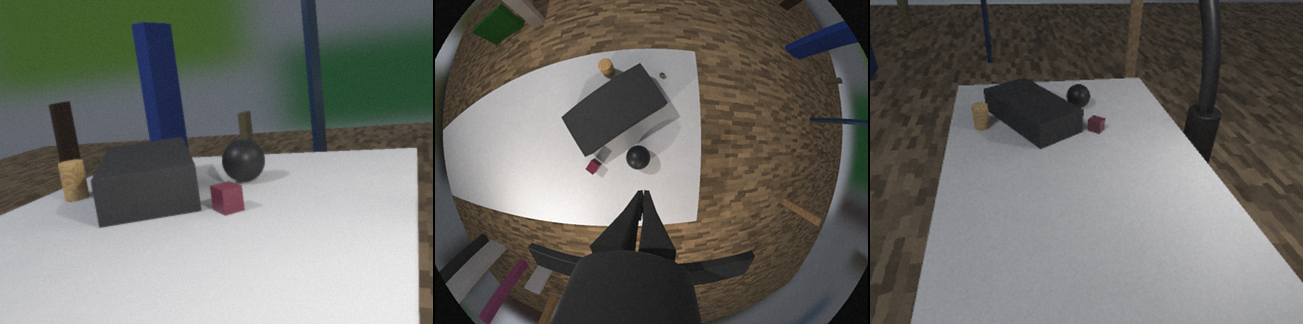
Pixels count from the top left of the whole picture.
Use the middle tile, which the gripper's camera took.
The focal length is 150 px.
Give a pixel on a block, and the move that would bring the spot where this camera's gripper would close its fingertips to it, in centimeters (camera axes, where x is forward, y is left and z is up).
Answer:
(593, 166), offset (24.4, 15.6, 2.5)

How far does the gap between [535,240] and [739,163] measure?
2356 millimetres

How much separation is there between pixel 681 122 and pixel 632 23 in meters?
1.203

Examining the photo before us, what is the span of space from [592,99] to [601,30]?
1153 mm

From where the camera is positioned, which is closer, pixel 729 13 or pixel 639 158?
pixel 639 158

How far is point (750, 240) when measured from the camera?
1376mm

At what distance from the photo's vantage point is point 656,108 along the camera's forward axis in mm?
352

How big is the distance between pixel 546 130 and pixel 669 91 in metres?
0.417

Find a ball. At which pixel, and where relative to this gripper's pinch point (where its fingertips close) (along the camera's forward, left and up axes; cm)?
(637,157), offset (21.3, 2.5, 4.8)

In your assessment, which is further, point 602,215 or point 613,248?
point 602,215

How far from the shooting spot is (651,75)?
0.392m

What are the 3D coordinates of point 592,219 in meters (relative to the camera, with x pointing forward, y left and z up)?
(0.469, 0.208, -0.204)

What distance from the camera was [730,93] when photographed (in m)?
1.047

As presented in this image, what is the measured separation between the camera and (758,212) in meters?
1.296

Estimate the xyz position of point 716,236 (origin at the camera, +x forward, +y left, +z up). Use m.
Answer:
(1.308, -0.668, -0.773)

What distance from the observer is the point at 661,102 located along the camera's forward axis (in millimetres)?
350

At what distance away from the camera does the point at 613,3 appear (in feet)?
2.649

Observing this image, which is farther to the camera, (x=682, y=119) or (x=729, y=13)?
(x=729, y=13)

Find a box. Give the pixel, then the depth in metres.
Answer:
(614, 109), 0.347 metres

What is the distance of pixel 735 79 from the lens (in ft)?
3.354

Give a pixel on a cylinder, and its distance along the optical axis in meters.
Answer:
(606,68), 0.326 meters
